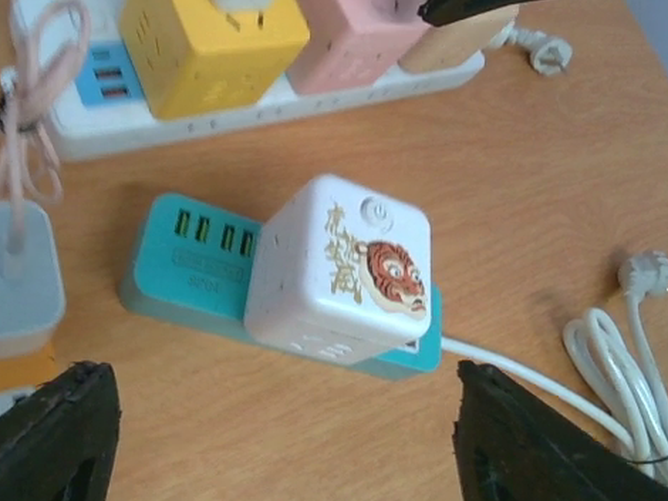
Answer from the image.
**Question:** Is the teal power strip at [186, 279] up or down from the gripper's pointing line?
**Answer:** Shift down.

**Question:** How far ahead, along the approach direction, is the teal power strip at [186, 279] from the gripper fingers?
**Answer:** 0.127 m more.

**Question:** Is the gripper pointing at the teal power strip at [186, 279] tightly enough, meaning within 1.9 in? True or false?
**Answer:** False

